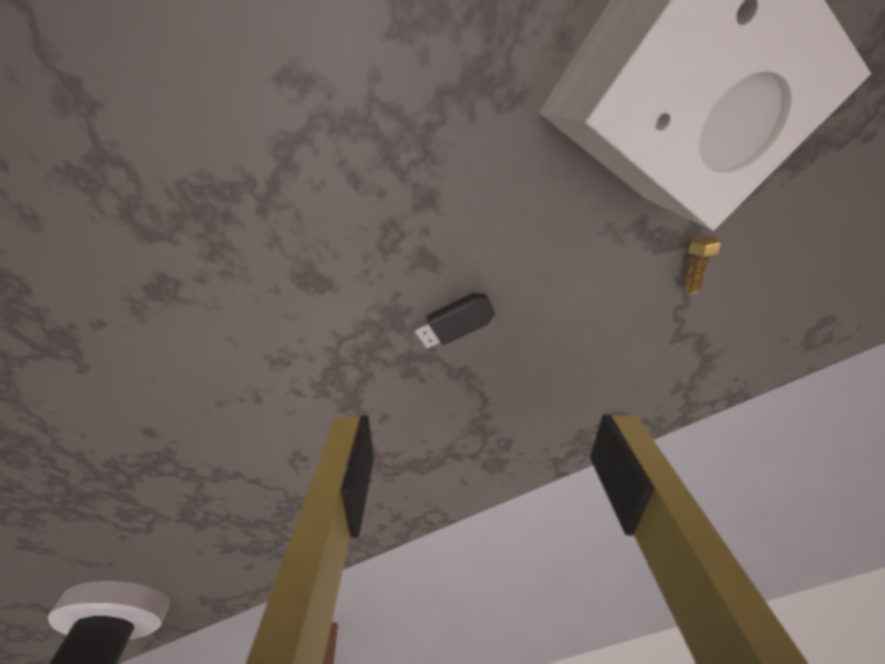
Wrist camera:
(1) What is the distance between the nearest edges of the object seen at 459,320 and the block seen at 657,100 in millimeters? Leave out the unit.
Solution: 79
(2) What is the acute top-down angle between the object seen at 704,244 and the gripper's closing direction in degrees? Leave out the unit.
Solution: 79
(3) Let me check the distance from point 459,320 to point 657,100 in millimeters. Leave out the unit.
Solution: 119
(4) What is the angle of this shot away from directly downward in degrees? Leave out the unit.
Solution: 35
